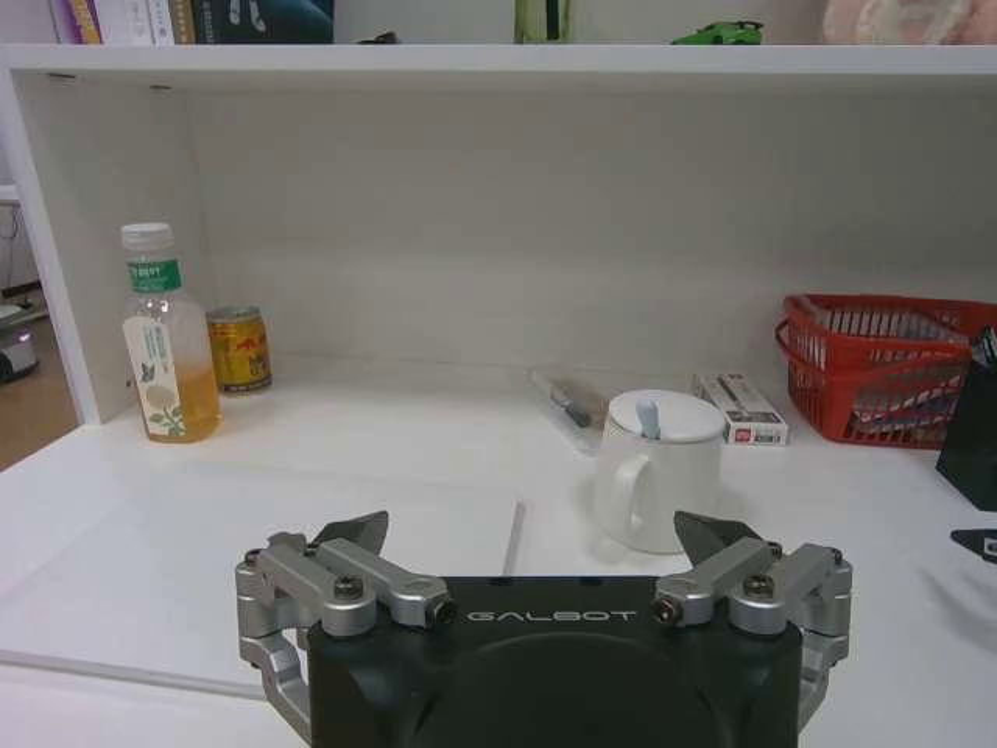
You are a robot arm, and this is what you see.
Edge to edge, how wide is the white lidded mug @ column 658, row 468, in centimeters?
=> Best guess: 9.1 cm.
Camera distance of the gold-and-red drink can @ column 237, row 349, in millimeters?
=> Estimated at 676 mm.
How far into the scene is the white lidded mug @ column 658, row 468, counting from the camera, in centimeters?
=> It's about 42.4 cm away.
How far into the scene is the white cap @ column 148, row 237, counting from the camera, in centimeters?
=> The depth is 53.4 cm.
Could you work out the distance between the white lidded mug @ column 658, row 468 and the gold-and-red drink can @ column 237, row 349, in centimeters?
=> Somewhere around 48.3 cm.
